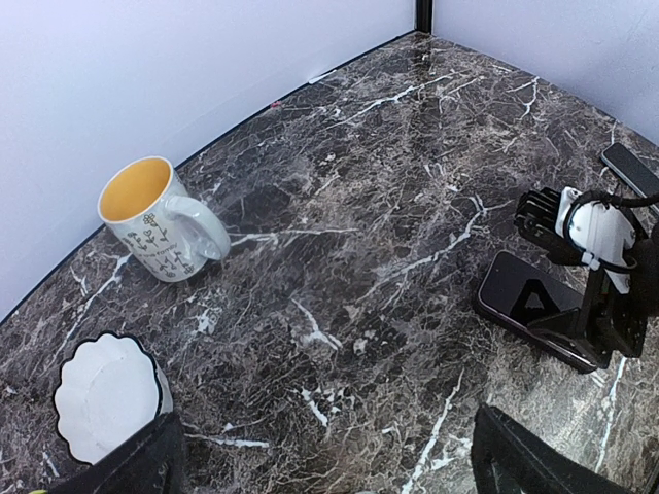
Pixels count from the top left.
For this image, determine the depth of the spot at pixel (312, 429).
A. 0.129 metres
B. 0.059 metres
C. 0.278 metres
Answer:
C
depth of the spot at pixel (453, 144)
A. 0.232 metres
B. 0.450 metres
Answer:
B
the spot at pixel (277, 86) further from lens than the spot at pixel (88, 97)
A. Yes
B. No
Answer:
A
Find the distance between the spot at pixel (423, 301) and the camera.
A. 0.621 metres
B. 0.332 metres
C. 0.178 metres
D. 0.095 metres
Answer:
B
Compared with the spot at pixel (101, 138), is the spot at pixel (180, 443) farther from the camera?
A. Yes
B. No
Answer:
B
